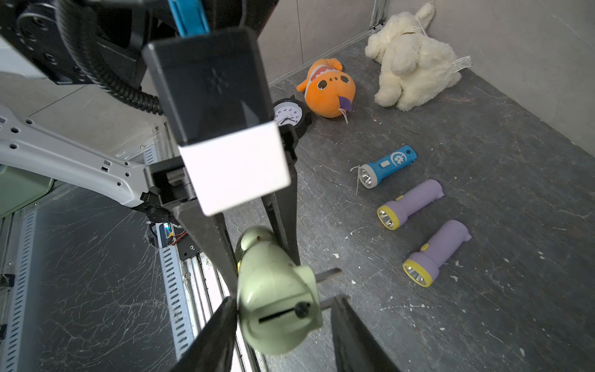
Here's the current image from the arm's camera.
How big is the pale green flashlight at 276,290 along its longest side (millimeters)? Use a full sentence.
The estimated length of the pale green flashlight at 276,290 is 82 mm.
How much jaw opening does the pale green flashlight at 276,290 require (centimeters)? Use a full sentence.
The estimated width of the pale green flashlight at 276,290 is 3.9 cm.
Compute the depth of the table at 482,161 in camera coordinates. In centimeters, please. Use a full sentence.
The distance between the lens and the table at 482,161 is 42.4 cm.
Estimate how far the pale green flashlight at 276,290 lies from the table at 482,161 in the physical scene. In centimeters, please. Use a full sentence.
Measured point to point, the table at 482,161 and the pale green flashlight at 276,290 are 53.0 cm apart.
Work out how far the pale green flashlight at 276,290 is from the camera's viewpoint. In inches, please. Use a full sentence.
The pale green flashlight at 276,290 has a depth from the camera of 3.8 in.
